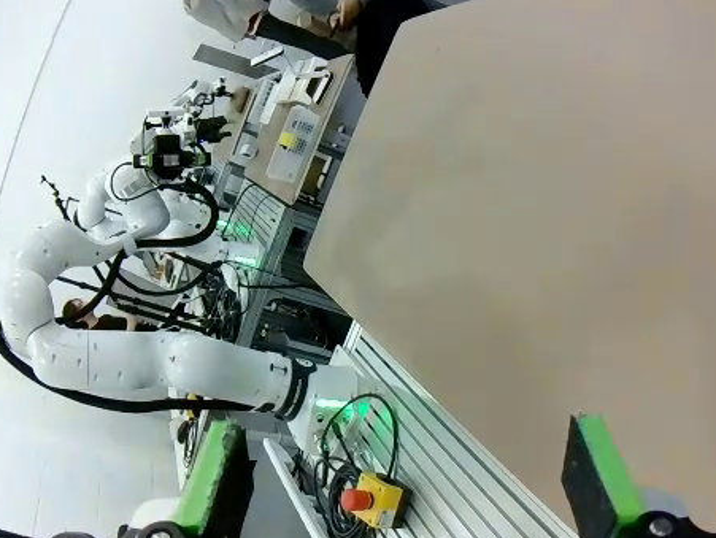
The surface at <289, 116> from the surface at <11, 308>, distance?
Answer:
154.1 cm
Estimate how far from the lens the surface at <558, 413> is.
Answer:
51.2 cm
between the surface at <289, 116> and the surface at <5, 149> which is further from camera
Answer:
the surface at <5, 149>
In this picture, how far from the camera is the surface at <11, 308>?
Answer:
90.8 cm
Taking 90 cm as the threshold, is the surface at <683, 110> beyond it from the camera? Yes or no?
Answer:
no
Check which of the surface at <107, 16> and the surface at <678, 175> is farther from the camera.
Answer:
the surface at <107, 16>
